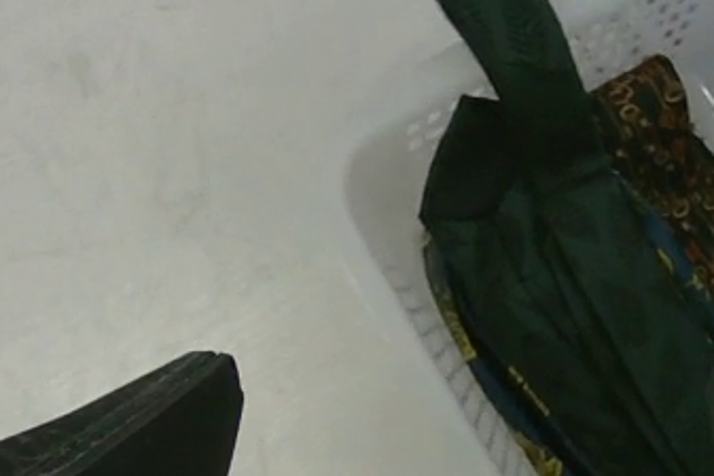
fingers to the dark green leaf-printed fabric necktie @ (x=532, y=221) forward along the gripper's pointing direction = 19.0 centimetres
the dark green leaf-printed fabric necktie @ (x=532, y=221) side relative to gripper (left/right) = right
